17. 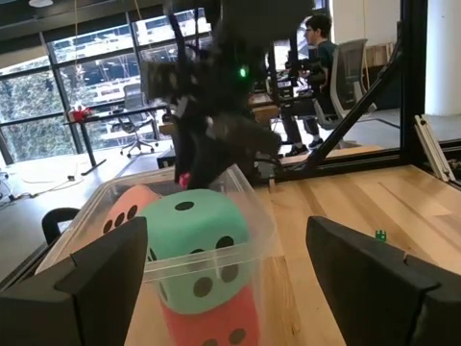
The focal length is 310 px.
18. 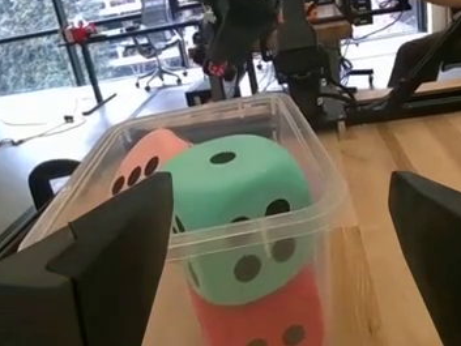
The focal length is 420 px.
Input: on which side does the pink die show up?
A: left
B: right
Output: A: left
